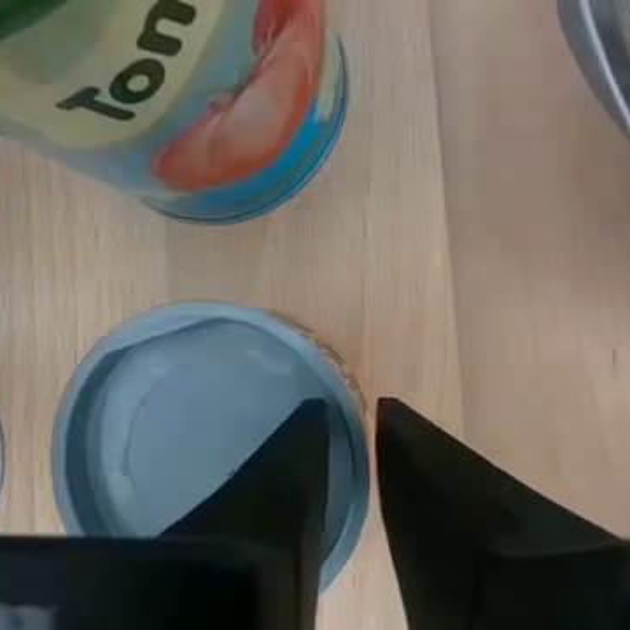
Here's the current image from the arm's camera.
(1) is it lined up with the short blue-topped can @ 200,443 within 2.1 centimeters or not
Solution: no
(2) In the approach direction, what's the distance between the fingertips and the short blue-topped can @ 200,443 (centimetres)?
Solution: 1.3 centimeters
